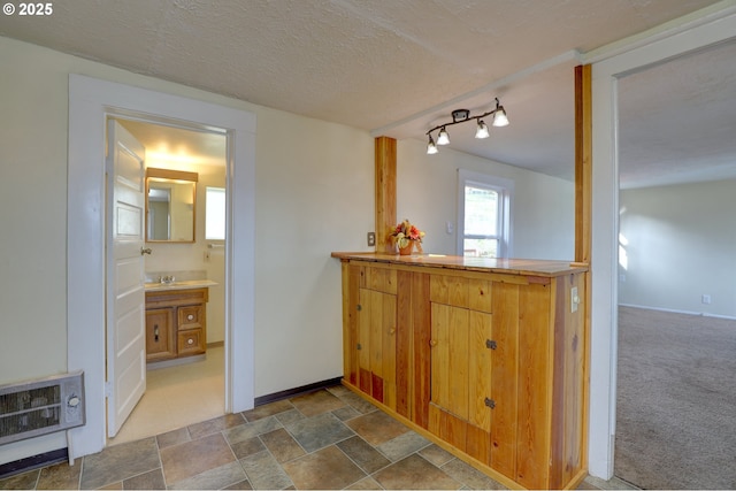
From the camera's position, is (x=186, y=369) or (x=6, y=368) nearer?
(x=6, y=368)

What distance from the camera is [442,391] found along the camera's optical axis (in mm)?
2012

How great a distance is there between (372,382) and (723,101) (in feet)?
10.3

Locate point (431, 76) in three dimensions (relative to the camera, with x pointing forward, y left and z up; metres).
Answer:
(1.98, -0.37, 0.99)

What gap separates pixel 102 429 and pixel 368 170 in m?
2.54

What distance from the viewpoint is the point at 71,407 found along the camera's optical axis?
5.95ft

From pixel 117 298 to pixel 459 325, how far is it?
2.09 metres

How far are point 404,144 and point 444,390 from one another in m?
2.22

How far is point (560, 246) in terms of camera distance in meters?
5.25

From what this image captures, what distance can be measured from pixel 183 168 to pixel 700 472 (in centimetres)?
473

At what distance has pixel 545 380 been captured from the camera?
1.53 metres

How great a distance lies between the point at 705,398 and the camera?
2.62 m

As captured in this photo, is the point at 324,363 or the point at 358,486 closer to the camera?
the point at 358,486

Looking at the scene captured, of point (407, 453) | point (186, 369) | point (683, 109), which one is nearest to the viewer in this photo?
point (407, 453)

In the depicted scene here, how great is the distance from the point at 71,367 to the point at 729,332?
22.9 feet

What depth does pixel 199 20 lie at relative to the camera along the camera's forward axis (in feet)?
4.85

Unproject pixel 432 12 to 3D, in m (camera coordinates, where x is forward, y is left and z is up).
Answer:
(1.42, -0.27, 0.98)

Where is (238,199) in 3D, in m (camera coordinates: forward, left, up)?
(2.34, 0.89, 0.32)

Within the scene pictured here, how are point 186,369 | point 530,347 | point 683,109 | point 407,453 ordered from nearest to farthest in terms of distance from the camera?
1. point 530,347
2. point 407,453
3. point 683,109
4. point 186,369

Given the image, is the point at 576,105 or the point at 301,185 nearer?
the point at 576,105

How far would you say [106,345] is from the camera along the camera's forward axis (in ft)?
6.53

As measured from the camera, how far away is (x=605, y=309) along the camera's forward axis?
169 cm

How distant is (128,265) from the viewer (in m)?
2.31
